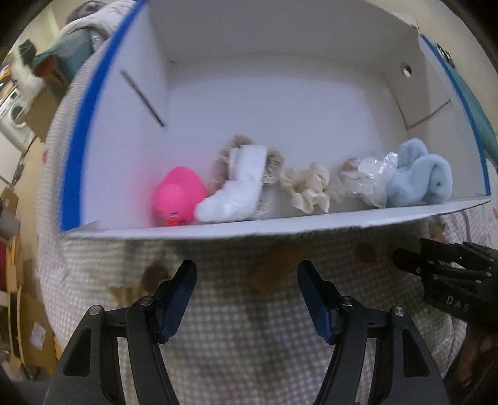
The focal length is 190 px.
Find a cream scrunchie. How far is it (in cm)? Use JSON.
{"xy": [308, 187], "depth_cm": 15.2}
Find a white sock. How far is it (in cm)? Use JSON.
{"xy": [238, 187], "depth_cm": 14.2}
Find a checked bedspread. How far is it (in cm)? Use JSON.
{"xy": [249, 342], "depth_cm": 12.3}
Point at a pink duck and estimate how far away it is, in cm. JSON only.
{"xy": [179, 194], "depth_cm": 14.0}
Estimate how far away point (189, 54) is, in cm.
17.9
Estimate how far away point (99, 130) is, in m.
0.076
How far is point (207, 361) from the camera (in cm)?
11.2
